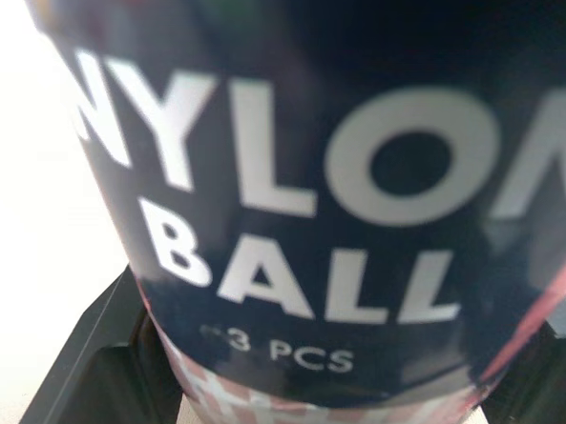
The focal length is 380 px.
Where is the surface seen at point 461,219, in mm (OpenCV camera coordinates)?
(19, 1, 39)

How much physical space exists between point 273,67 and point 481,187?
0.92 inches

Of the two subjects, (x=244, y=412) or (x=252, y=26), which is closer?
(x=252, y=26)

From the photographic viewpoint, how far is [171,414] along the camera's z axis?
0.215ft

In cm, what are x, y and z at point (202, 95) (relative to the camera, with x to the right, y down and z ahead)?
(-0.8, -1.1, 3.6)

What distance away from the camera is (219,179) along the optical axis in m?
0.041

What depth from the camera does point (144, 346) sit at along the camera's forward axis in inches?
2.32

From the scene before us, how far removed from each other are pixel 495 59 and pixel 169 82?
0.029m

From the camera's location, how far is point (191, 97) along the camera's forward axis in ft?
0.120

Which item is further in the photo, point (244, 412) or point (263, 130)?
point (244, 412)

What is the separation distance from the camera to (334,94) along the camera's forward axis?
0.109 feet

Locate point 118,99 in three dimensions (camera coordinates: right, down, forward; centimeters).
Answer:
(-1.8, -1.2, 4.0)

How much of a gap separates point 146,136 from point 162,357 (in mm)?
41

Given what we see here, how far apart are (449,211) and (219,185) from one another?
24mm

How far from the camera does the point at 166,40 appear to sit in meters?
0.034

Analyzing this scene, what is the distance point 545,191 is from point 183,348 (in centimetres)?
4.9

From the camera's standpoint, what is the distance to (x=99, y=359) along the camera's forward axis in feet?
0.183

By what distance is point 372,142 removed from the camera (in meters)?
0.035

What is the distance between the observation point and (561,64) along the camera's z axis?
3.2 centimetres

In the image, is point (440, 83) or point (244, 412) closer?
point (440, 83)
